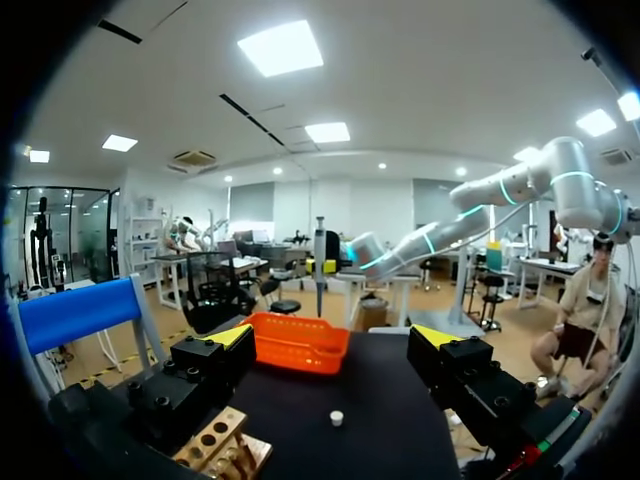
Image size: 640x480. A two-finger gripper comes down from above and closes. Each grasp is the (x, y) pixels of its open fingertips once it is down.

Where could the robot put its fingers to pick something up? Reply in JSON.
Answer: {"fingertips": [[324, 421], [347, 421]]}

